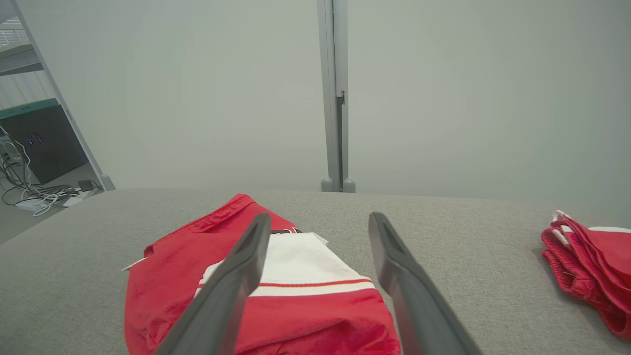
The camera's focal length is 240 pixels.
Depth estimate for the point at column 94, row 298, please. (in meters) Answer in JSON.

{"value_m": 0.27}

depth from camera for the point at column 479, row 93
(in meters) Answer in JSON.

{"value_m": 0.58}

Estimate the camera's range to the point at column 537, row 149. (in meters) Answer in JSON.

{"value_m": 0.61}

How far off is the point at column 537, row 149 from the point at column 94, row 298 in meters? Answer in JSON.

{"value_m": 0.93}

What's the depth to the point at column 516, row 127 in meters? Answer in JSON.

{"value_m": 0.59}

How far is the point at column 282, row 58 to the point at column 479, row 93 in meters? Answer in JSON.

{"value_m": 0.50}

